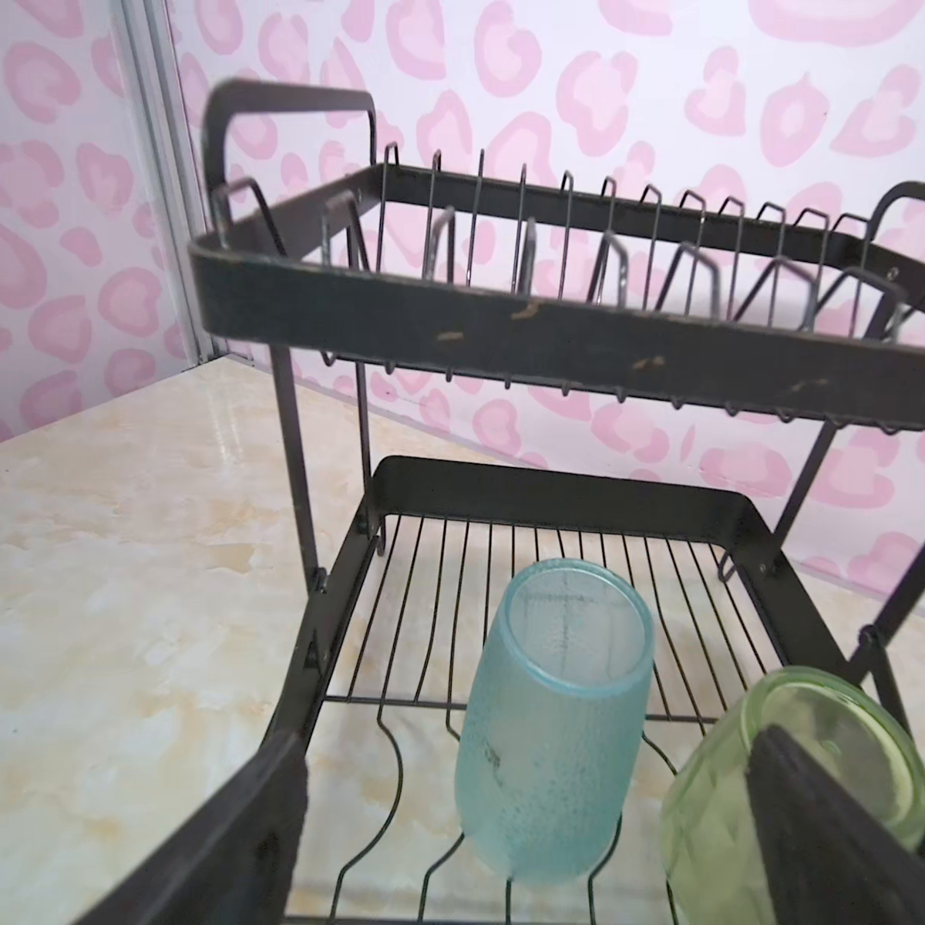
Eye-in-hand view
straight-line distance the yellow-green cup located at 709,802 to the dish rack located at 709,345: 7.0 inches
longest extent of the teal cup located at 553,721: 5.1 inches
the teal cup located at 553,721 span across: 2.6 inches
